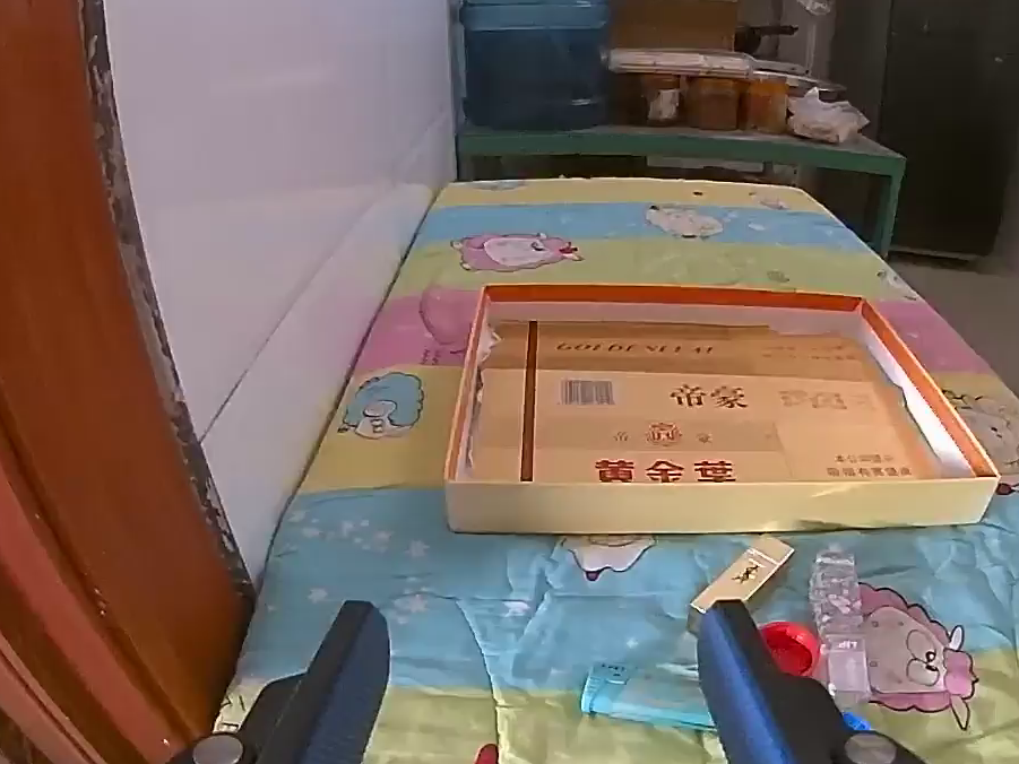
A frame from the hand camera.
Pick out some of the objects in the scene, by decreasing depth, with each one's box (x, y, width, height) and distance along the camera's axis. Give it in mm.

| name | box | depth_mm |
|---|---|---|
| beige small box | [444, 285, 556, 248] | 421 |
| shallow cardboard box | [443, 285, 557, 250] | 326 |
| beige small box | [689, 536, 105, 89] | 301 |

